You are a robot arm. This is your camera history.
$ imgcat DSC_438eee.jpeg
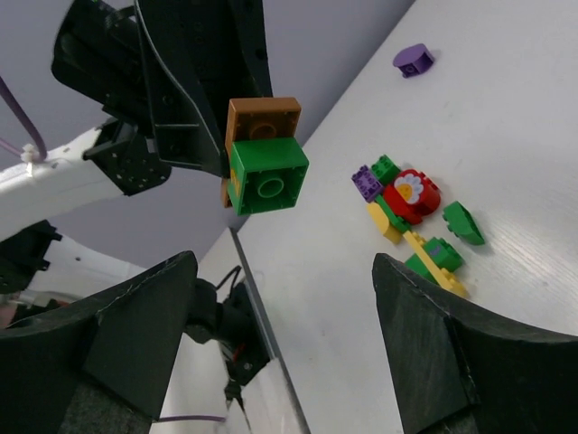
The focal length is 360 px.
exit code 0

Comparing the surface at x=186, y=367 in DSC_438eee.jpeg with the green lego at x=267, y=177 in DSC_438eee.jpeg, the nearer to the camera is the green lego at x=267, y=177 in DSC_438eee.jpeg.
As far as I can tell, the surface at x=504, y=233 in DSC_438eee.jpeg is 37.9 cm from the camera.
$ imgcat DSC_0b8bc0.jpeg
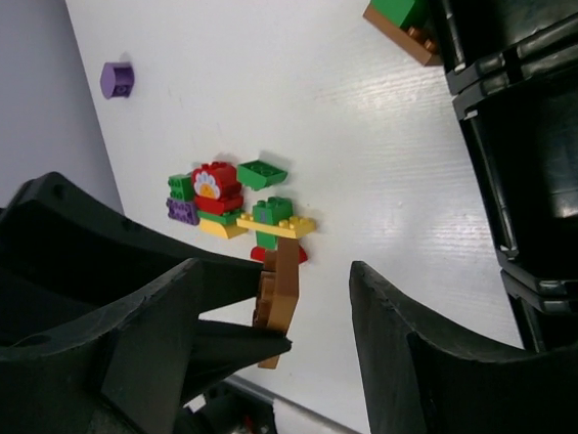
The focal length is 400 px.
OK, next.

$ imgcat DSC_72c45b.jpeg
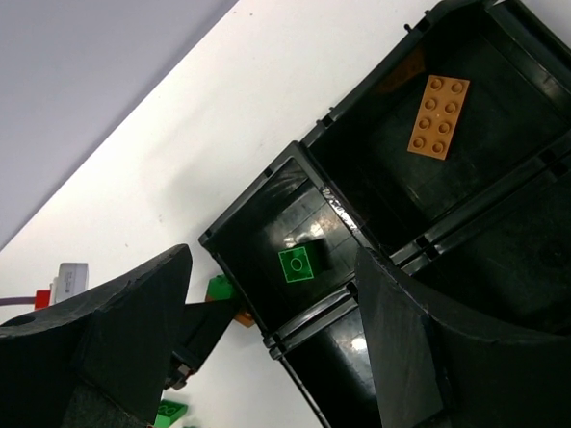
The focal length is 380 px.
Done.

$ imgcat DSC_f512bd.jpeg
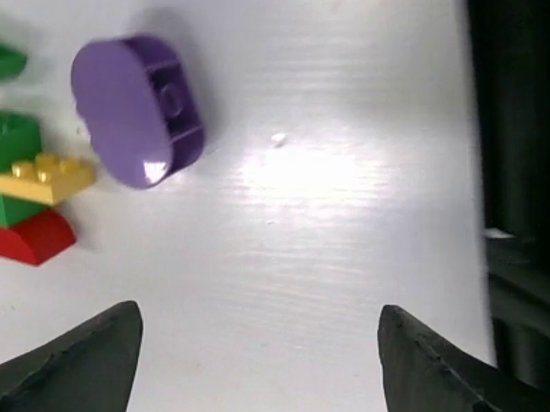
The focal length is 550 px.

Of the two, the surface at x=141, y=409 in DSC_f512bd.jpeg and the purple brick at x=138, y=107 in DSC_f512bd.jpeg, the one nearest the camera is the purple brick at x=138, y=107 in DSC_f512bd.jpeg.
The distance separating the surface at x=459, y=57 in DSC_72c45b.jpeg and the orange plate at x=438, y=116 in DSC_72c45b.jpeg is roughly 4.9 cm.
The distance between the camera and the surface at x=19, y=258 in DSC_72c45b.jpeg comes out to 68.6 cm.
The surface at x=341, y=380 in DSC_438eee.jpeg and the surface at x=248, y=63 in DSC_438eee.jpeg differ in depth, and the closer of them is the surface at x=248, y=63 in DSC_438eee.jpeg.
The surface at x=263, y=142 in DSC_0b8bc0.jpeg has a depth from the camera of 45.1 cm.
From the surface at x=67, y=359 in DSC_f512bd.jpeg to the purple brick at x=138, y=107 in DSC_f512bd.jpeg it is 14.5 cm.
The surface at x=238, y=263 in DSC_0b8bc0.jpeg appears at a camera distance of 19.4 cm.
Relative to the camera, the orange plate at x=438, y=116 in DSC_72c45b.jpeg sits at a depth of 30.6 cm.
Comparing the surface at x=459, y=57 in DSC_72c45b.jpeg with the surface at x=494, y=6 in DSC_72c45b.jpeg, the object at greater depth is the surface at x=459, y=57 in DSC_72c45b.jpeg.
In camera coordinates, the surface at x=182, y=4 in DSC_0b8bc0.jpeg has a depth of 48.4 cm.
